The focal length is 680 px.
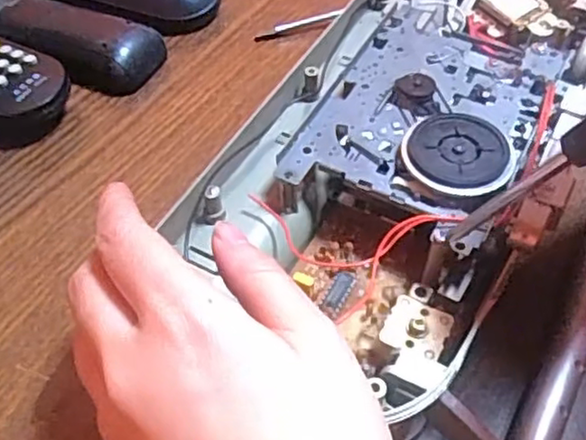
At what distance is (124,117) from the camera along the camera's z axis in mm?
356

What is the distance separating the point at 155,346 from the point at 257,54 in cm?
25.7

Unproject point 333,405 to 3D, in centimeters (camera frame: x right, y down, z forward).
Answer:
(1.0, 4.8, 17.6)

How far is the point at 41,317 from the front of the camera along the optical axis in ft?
0.916

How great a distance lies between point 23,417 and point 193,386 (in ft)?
0.397

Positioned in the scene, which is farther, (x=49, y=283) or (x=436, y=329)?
(x=49, y=283)

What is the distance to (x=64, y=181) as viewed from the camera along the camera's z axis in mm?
327

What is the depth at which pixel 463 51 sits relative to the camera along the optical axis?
304mm

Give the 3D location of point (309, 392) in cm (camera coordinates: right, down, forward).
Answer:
(0.4, 4.4, 17.3)

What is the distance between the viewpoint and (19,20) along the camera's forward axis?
1.260 ft

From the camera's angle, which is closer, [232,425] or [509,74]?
[232,425]

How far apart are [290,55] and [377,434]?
26.4cm

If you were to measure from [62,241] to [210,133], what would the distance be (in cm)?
9.4

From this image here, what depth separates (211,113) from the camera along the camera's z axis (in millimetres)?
358

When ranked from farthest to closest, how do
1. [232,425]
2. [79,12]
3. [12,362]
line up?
[79,12]
[12,362]
[232,425]

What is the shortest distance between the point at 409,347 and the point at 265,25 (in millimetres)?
242

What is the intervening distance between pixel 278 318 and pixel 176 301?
0.031m

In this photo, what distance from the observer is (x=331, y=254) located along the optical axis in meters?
0.271

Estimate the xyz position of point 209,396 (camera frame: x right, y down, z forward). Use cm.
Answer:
(-2.0, 4.2, 16.4)

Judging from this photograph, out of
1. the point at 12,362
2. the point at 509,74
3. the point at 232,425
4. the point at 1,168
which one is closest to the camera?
the point at 232,425

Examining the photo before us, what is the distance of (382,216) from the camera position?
0.885ft

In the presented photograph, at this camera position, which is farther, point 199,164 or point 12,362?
point 199,164

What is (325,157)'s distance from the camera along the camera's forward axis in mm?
263
